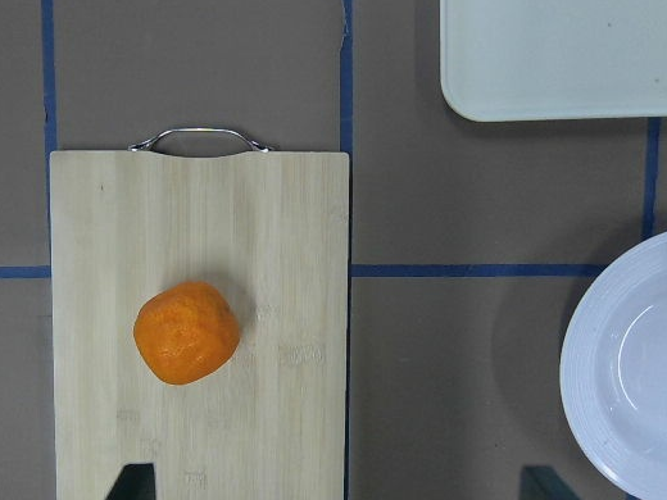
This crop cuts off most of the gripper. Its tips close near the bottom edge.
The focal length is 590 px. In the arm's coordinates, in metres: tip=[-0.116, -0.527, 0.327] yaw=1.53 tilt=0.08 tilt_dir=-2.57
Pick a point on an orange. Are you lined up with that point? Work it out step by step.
Orange: at (186, 328)
Spot straight below the gripper: (320, 328)
Error right in the image ≈ -0.094 m
Error up in the image ≈ 0.010 m
Image right, in the arm's axes = (cos(yaw), sin(yaw)) = (cos(1.53), sin(1.53)) = (0.041, 0.999)
Image up, in the arm's axes = (-sin(yaw), cos(yaw)) = (-0.999, 0.041)
Move = error right * image right + error up * image up = -0.094 * (0.041, 0.999) + 0.010 * (-0.999, 0.041) = (-0.014, -0.093) m
New position = tip + move = (-0.116, -0.527) + (-0.014, -0.093) = (-0.130, -0.620) m
Length of the move = sqrt((-0.014)^2 + (-0.093)^2) = 0.094 m
Lined up (within 0.02 m)? 0.094 >= 0.02, so no
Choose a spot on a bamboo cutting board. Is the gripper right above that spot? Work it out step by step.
Bamboo cutting board: at (244, 444)
Spot straight below the gripper: (320, 328)
Error right in the image ≈ -0.065 m
Error up in the image ≈ -0.097 m
Image right, in the arm's axes = (cos(yaw), sin(yaw)) = (cos(1.53), sin(1.53)) = (0.041, 0.999)
Image up, in the arm's axes = (-sin(yaw), cos(yaw)) = (-0.999, 0.041)
Move = error right * image right + error up * image up = -0.065 * (0.041, 0.999) + (-0.097) * (-0.999, 0.041) = (0.094, -0.069) m
New position = tip + move = (-0.116, -0.527) + (0.094, -0.069) = (-0.022, -0.596) m
Length of the move = sqrt(0.094^2 + (-0.069)^2) = 0.117 m
Lined up (within 0.02 m)? 0.117 >= 0.02, so no
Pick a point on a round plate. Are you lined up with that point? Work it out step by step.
Round plate: at (626, 350)
Spot straight below the gripper: (320, 328)
Error right in the image ≈ 0.243 m
Error up in the image ≈ -0.022 m
Image right, in the arm's axes = (cos(yaw), sin(yaw)) = (cos(1.53), sin(1.53)) = (0.041, 0.999)
Image up, in the arm's axes = (-sin(yaw), cos(yaw)) = (-0.999, 0.041)
Move = error right * image right + error up * image up = 0.243 * (0.041, 0.999) + (-0.022) * (-0.999, 0.041) = (0.032, 0.242) m
New position = tip + move = (-0.116, -0.527) + (0.032, 0.242) = (-0.084, -0.285) m
Length of the move = sqrt(0.032^2 + 0.242^2) = 0.244 m
Lined up (within 0.02 m)? 0.244 >= 0.02, so no
